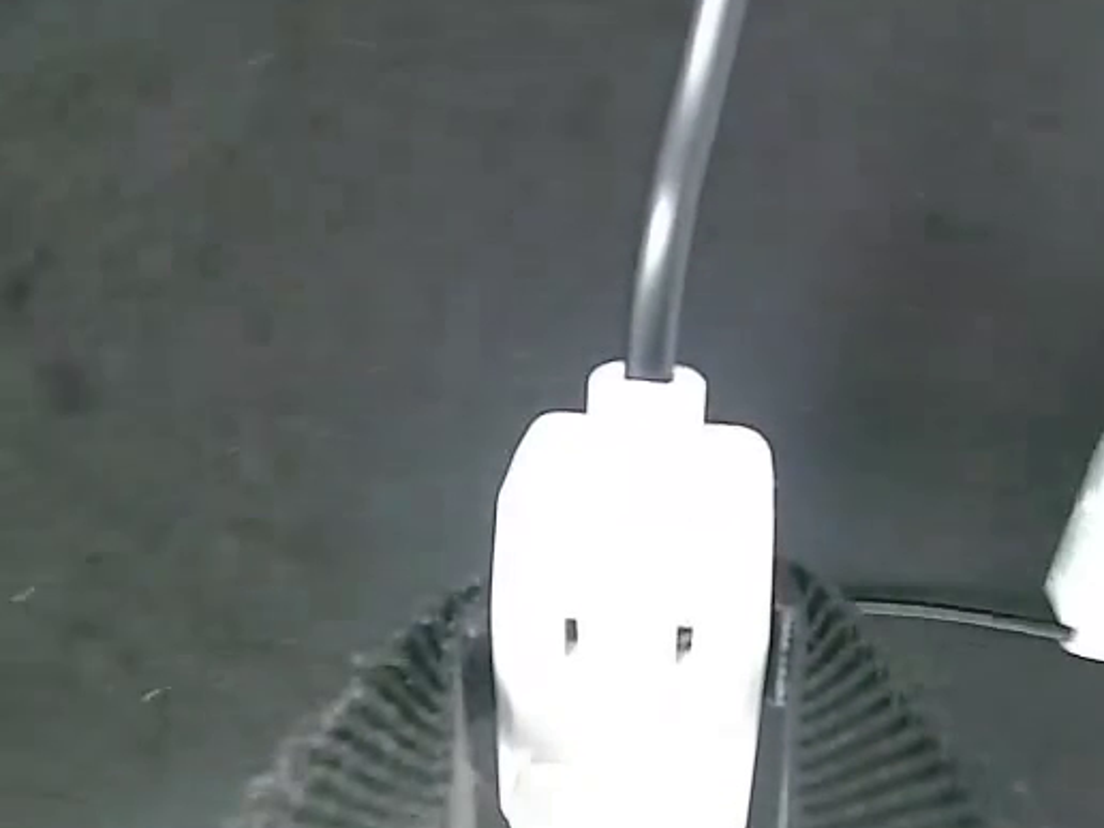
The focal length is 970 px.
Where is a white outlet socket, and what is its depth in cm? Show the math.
Position in the image: (632, 615)
Edges: (493, 677), (763, 683)
Size in pixels = √((763 − 493)² + (683 − 677)²) = 270 px
Physical size ≈ 3.3 cm
Distance from the camera = focal length × physical size / size in pixels = 970 × 3.3 / 270 = 11.9 cm
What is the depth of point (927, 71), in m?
0.179
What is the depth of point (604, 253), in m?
0.184
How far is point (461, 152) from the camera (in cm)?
17.8
